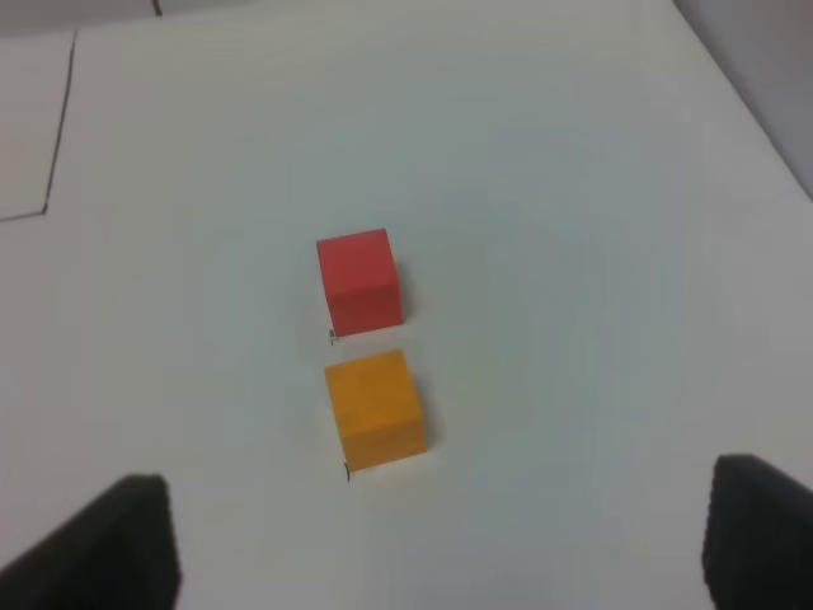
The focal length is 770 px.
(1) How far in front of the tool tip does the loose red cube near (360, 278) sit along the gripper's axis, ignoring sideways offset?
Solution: I'd say 292mm.
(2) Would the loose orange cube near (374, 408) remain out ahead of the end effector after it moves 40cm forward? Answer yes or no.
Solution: no
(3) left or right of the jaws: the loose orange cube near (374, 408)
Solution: Pretty sure it's left.
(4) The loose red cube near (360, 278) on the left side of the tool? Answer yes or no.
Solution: yes
